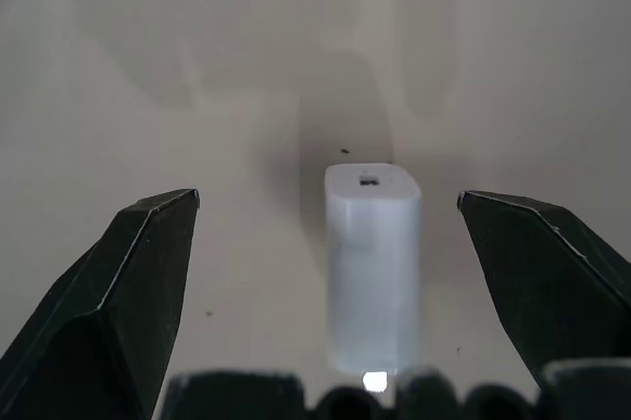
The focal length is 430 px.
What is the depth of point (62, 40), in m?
0.133
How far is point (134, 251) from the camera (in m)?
0.068
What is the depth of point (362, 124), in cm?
13.5
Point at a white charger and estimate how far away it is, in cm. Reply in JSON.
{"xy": [374, 267], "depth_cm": 10.7}
